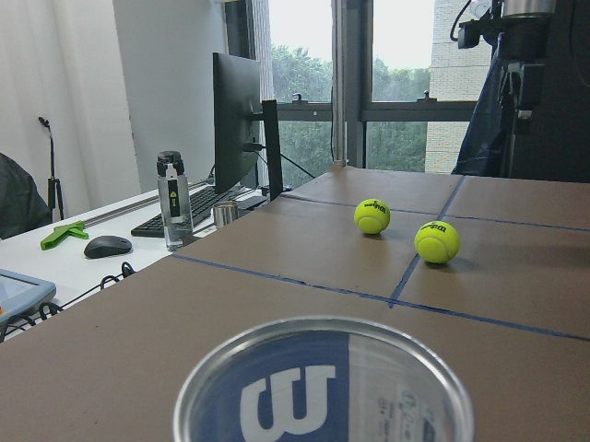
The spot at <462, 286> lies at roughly 24.1 inches from the camera.
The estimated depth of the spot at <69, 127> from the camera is 91.9 inches.
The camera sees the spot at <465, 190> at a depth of 43.4 inches.
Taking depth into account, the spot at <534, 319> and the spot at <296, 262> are 13.8 inches apart.
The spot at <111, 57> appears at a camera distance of 83.8 inches.
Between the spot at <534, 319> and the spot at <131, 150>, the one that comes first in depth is the spot at <534, 319>.
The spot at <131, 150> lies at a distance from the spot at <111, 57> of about 18.2 inches.
